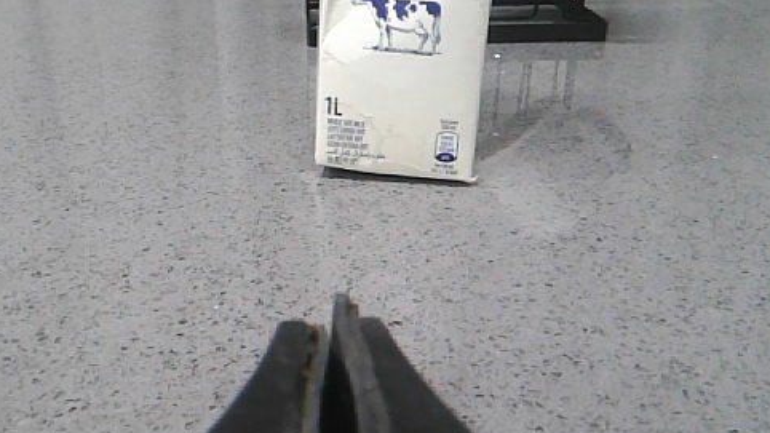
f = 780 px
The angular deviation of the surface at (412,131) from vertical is 1 deg.
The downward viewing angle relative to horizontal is 27 deg.
